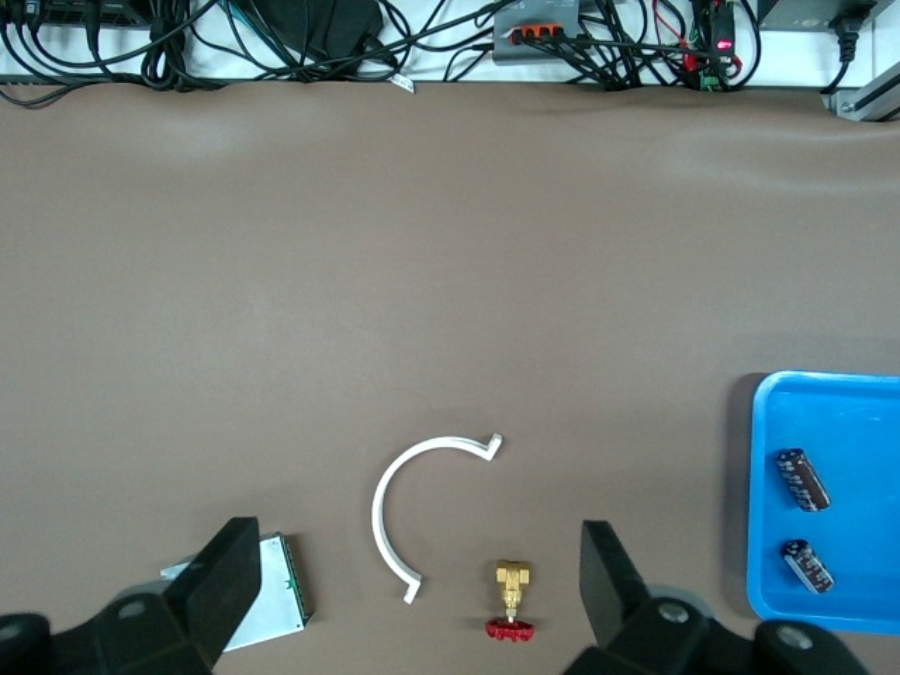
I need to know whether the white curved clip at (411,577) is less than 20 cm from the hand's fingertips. No.
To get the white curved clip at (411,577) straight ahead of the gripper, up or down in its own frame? Down.
